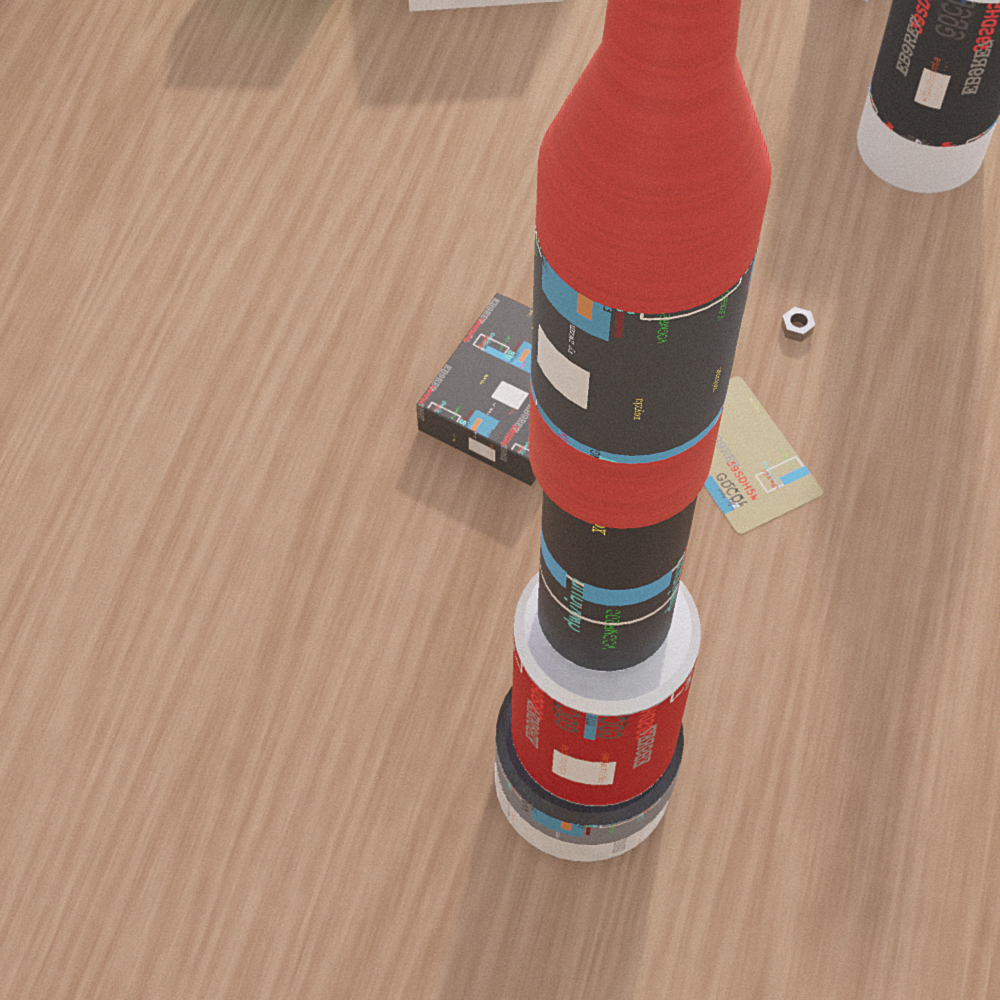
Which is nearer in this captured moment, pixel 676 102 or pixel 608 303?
pixel 676 102

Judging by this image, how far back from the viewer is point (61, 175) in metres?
1.025

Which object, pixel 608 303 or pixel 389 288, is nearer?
pixel 608 303

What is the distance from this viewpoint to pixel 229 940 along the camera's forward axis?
2.615 ft

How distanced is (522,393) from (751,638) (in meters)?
0.177

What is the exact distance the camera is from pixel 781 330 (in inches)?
38.18

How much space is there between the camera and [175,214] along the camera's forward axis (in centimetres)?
101.0

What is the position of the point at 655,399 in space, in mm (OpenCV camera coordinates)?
(44, -28, 483)

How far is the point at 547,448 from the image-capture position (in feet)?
1.739

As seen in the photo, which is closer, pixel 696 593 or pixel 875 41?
pixel 696 593

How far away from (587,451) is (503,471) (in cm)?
40.9

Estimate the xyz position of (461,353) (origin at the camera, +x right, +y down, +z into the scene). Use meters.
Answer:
(-0.021, -0.079, 0.929)

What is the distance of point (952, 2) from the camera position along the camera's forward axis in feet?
2.938

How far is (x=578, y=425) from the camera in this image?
503 millimetres

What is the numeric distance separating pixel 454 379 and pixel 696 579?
0.167m

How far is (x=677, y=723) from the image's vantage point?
2.352 ft

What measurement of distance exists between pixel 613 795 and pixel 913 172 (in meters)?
0.457
